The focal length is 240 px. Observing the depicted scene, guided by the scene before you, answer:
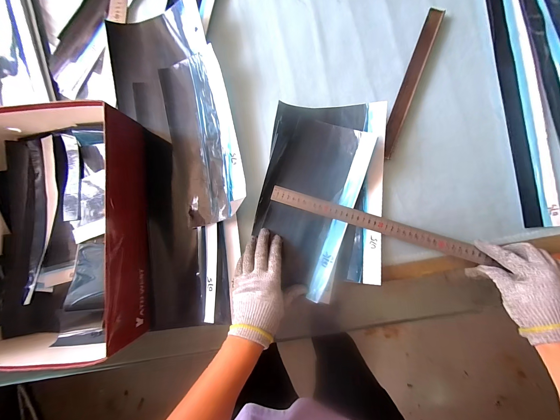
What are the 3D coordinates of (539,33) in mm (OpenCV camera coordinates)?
(445, -303, 417)

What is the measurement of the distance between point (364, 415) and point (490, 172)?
1.799 feet

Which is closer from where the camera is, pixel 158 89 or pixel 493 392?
pixel 158 89

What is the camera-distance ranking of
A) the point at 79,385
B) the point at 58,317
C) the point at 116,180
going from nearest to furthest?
the point at 116,180 → the point at 58,317 → the point at 79,385

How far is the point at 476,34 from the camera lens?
0.45 meters

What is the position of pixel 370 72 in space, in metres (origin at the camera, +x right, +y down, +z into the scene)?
(0.172, -0.261, 0.464)

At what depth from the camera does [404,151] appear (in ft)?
1.46

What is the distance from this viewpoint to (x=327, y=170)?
0.44m

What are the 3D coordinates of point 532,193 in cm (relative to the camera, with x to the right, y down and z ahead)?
(42.3, -2.7, 40.9)

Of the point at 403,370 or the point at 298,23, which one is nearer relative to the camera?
the point at 298,23

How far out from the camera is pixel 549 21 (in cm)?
41.5

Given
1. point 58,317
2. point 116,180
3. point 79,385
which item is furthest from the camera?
point 79,385

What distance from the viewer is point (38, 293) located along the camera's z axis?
16.91 inches

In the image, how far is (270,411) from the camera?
40.4 centimetres

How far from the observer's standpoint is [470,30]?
44.9 centimetres

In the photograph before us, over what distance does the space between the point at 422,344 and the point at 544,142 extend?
1.04 meters

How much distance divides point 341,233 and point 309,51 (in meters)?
0.36

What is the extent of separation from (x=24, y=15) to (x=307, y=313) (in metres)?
1.28

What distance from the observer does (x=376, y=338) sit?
113.8 centimetres

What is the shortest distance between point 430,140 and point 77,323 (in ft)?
2.42

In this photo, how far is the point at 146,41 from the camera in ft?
1.62

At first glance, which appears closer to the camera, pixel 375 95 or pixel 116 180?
pixel 116 180

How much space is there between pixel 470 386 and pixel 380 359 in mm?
414
